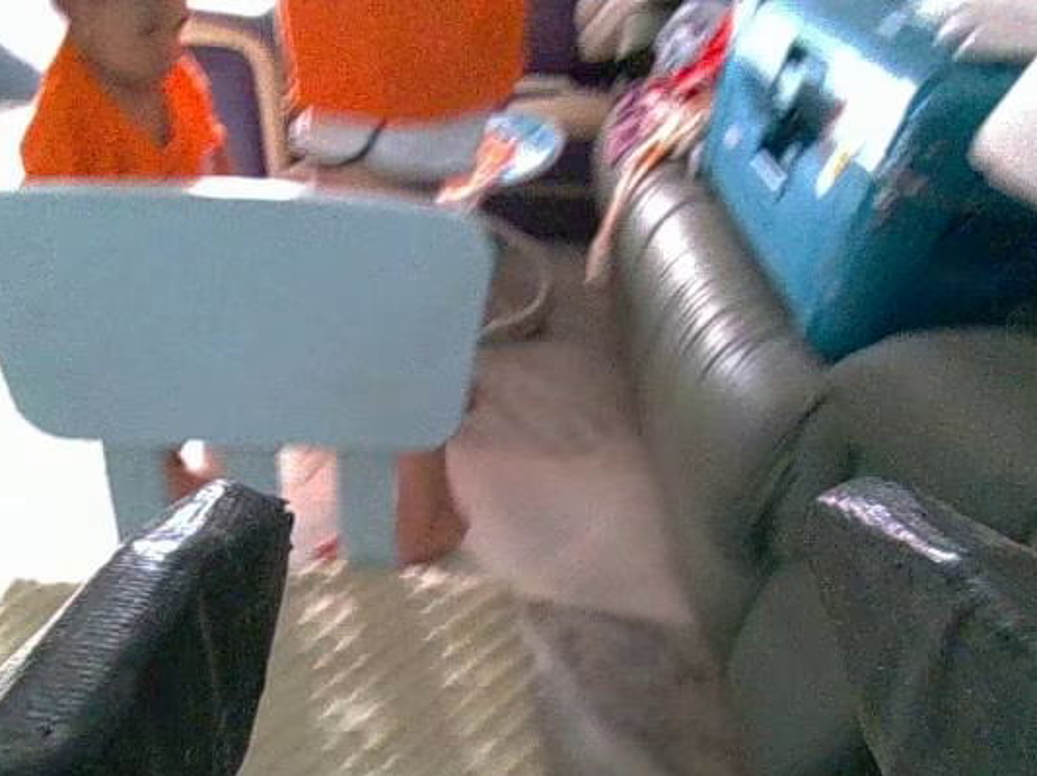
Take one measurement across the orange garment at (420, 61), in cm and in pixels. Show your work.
Real size ≈ 26.8 cm
Endpoints: (290, 61), (524, 61)
Size in pixels = 524 - 290 = 234 px
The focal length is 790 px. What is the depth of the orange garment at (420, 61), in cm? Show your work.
Depth = focal length · real size / size in pixels = 790 · 26.8 / 234 = 90.5 cm
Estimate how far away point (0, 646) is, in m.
0.613
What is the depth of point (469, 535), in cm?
123.1
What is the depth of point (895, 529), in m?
0.084
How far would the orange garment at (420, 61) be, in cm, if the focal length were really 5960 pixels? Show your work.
Depth = focal length · real size / size in pixels = 5960 · 26.8 / 234 = 682.6 cm
